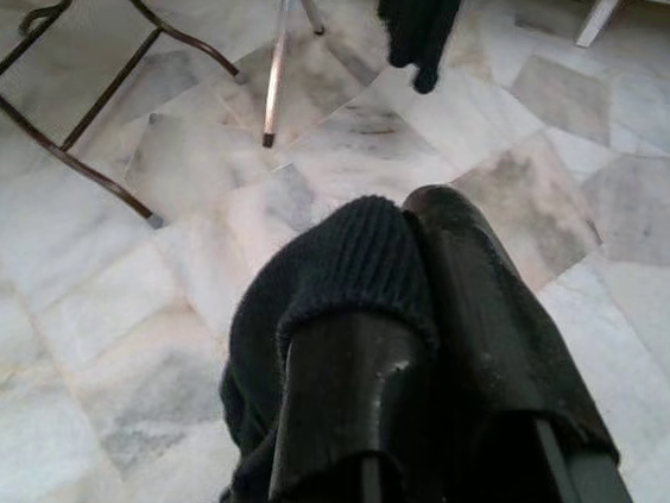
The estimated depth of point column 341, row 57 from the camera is 123cm.
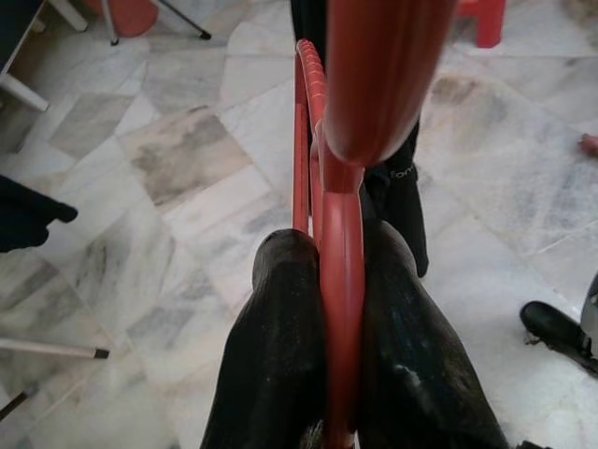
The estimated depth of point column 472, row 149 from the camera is 94cm.
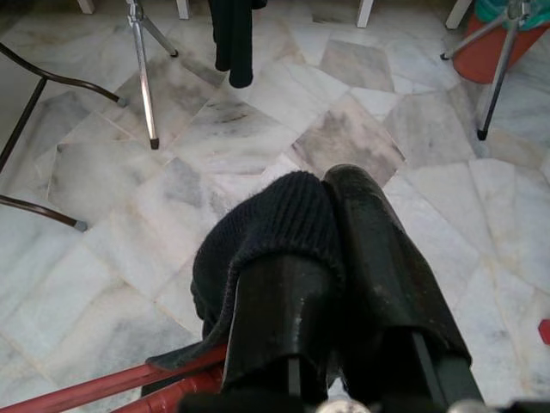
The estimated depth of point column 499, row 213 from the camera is 97cm.
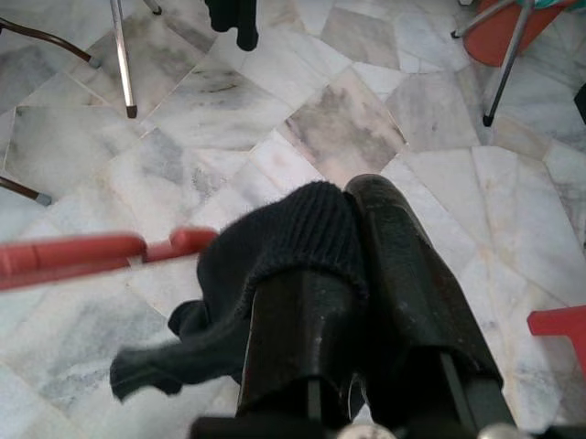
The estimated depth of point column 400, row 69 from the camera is 119cm.
